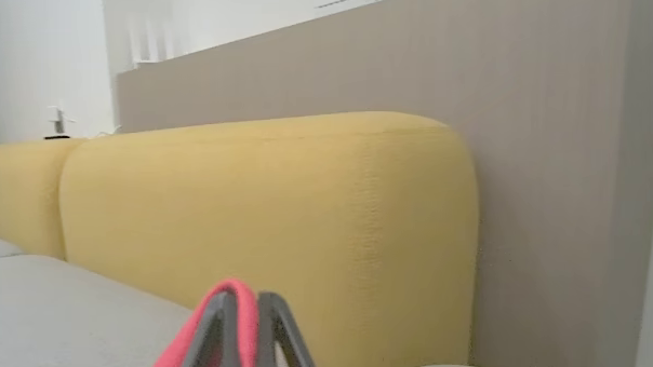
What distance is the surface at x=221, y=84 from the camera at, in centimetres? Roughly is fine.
143 centimetres.
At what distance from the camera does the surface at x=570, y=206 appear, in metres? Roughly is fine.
0.87 metres.
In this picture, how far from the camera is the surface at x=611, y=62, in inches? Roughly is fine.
33 inches.
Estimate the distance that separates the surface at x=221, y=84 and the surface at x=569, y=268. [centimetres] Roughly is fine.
95 centimetres.
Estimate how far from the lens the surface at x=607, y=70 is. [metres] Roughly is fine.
0.84 metres.
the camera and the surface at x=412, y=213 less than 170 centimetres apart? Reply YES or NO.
YES.
